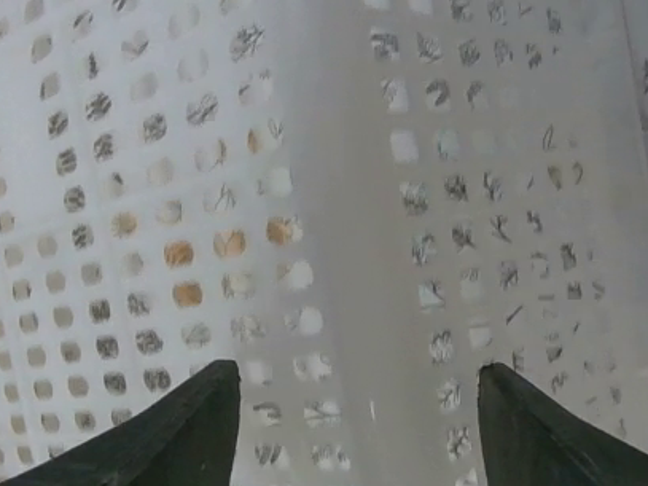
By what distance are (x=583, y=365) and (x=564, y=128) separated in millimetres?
63

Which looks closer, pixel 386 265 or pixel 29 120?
pixel 386 265

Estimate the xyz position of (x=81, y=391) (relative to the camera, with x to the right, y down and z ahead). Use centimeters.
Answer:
(-6.4, 4.0, 18.4)

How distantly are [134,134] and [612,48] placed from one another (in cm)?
13.2

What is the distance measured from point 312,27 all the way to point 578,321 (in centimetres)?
10.0

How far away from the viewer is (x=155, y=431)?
4.08 inches

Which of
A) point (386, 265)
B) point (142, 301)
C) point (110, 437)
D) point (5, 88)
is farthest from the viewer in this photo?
point (5, 88)

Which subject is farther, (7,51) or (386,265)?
(7,51)

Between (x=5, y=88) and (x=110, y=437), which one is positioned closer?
(x=110, y=437)

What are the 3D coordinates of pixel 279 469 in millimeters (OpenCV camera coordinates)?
(-10, 49, 146)

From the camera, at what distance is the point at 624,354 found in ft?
0.615

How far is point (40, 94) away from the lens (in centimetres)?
18.0

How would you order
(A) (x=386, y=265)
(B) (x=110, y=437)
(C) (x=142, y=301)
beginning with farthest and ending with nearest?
(C) (x=142, y=301) → (A) (x=386, y=265) → (B) (x=110, y=437)

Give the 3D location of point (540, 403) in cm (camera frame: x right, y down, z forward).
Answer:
(3.6, 2.7, 11.2)

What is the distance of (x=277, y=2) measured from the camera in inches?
5.38

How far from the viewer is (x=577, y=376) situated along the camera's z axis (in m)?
0.173

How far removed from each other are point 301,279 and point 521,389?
0.048 meters

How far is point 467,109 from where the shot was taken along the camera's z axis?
157 mm

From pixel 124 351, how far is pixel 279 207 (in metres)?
0.062

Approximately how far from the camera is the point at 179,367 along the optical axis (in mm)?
162

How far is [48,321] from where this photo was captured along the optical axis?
0.188 metres

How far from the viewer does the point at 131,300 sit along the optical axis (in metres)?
0.169

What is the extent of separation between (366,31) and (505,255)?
0.059 m
